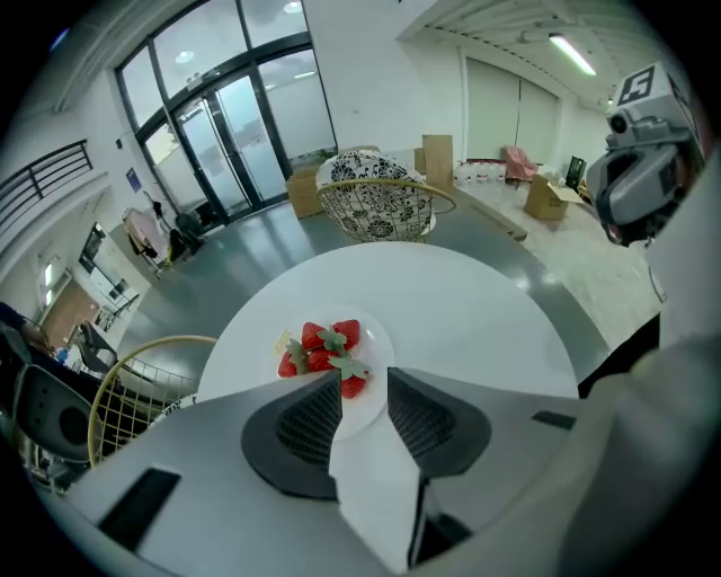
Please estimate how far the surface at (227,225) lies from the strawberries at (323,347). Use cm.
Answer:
~398.2 cm
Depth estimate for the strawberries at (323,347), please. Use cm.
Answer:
~17.1 cm
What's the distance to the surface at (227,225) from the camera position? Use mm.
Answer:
~2803 mm
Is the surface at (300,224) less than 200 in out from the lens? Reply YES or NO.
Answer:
YES
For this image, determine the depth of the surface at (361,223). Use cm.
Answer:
~59.0 cm
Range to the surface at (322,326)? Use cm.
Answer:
~20.9 cm
